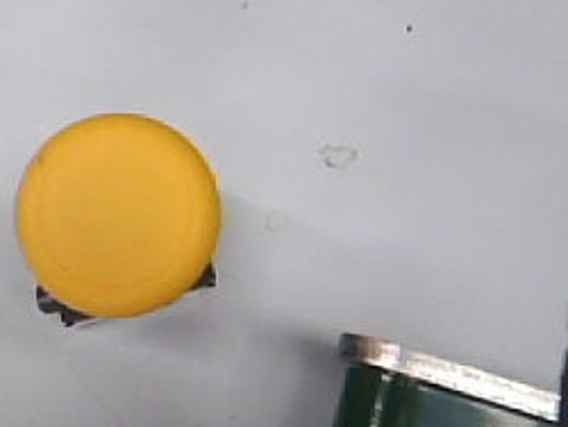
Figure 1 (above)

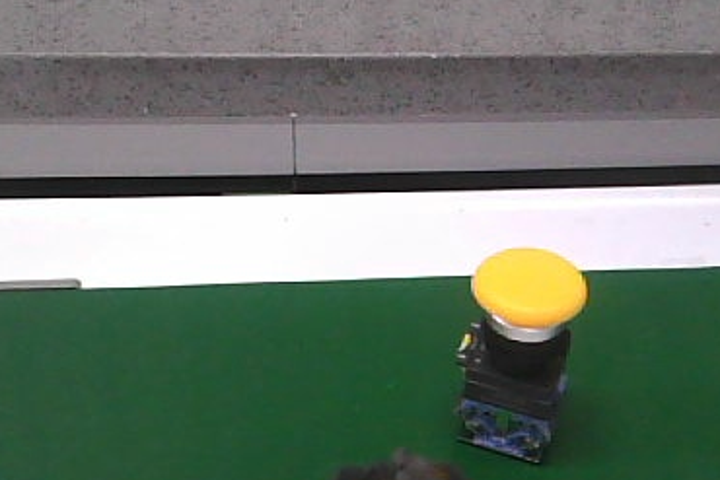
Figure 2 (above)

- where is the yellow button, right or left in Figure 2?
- right
